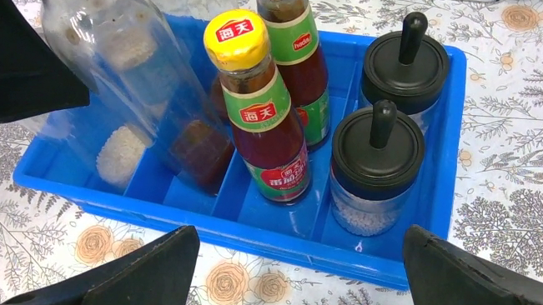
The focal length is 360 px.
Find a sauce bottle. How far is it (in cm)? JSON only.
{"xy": [283, 2], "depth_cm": 21.0}
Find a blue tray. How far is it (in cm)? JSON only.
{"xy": [369, 258], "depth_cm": 23.9}
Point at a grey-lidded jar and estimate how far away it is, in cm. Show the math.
Pixel: (406, 79)
Edges: (364, 56), (445, 79)
Size in the image = √((445 − 364)² + (79 − 56)²) = 84 px
True size ≈ 6.0 cm
Distance from the camera = focal length × true size ÷ size in the image = 360 × 6.0 ÷ 84 = 25.7 cm
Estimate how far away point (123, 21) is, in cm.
18.8
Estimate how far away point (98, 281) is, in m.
0.088
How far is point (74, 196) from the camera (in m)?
0.284
